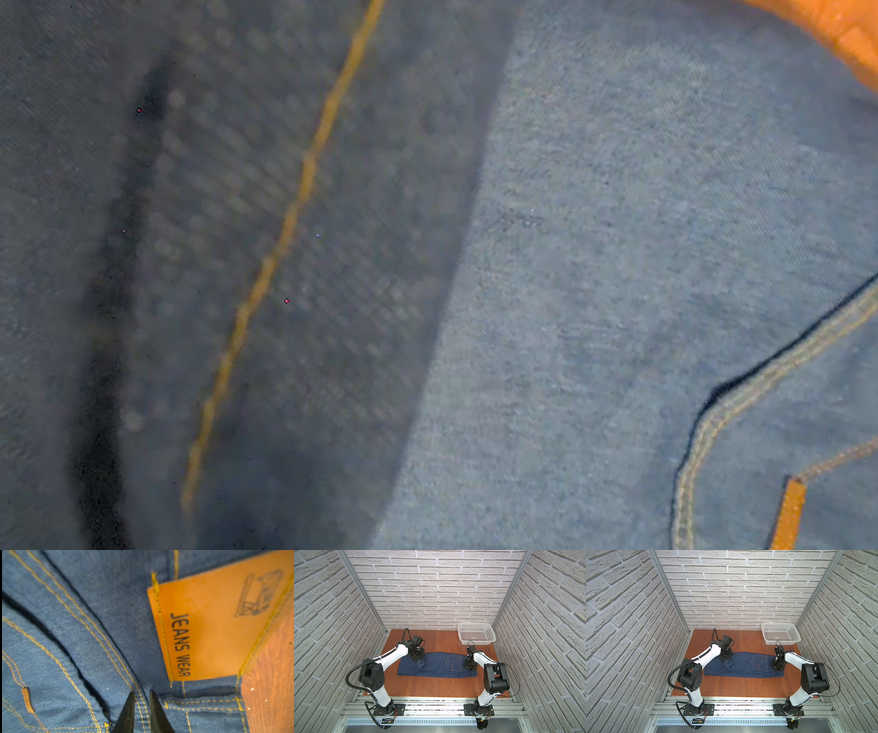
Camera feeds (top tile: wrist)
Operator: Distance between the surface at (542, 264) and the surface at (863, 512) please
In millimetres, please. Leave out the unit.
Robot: 204
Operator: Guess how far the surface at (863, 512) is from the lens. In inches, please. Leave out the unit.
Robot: 13.2
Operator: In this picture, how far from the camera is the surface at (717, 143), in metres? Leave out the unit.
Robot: 0.229
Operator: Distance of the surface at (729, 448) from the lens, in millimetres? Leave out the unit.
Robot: 275
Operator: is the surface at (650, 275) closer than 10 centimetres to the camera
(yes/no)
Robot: No.
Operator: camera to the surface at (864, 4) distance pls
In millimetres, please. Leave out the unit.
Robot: 266
